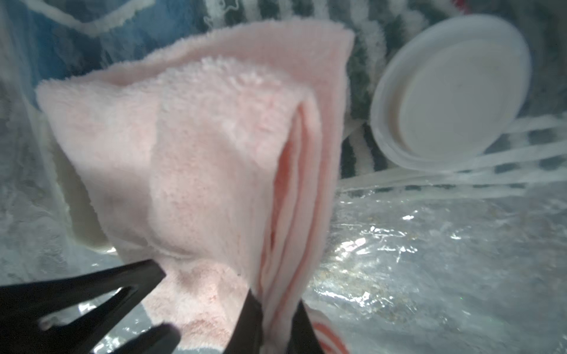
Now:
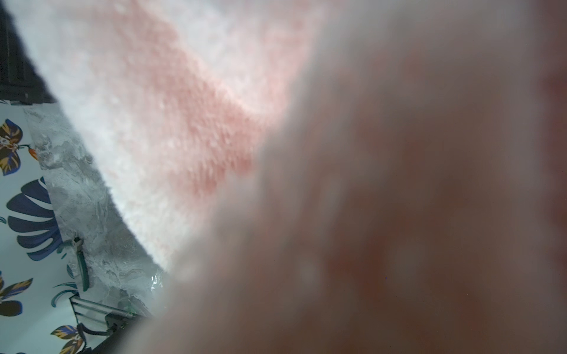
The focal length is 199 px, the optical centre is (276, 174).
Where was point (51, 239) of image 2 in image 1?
out of view
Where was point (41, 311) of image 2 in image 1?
out of view
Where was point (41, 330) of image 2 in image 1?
out of view
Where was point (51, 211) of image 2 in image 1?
out of view
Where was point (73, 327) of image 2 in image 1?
out of view
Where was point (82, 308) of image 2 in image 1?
out of view
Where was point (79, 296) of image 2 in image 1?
out of view
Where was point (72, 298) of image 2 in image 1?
out of view
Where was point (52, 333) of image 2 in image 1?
out of view
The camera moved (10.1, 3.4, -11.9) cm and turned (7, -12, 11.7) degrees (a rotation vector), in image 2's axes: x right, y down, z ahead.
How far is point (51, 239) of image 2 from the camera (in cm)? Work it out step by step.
Match in image 1: out of view, so can't triangulate
Depth by eye ~ 52.5 cm
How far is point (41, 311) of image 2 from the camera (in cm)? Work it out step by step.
Match in image 1: out of view, so can't triangulate
Depth by eye ~ 52.0 cm
